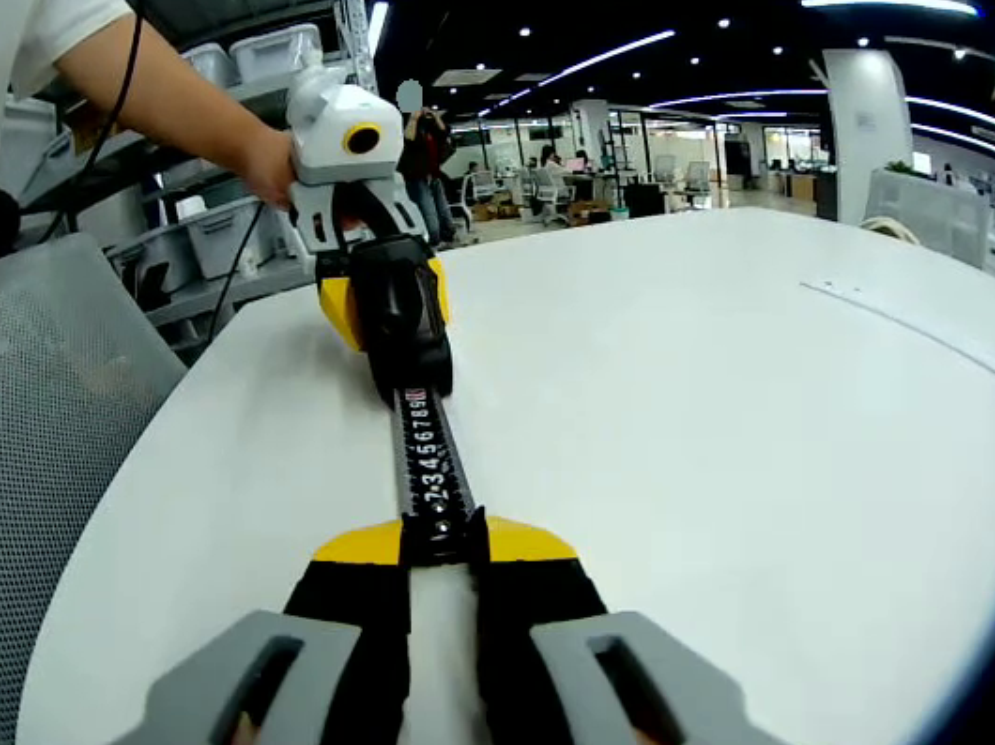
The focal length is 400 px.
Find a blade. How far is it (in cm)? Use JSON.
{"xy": [434, 490], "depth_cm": 13.3}
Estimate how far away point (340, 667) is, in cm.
4.5
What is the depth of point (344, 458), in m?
0.178
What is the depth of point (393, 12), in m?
2.823
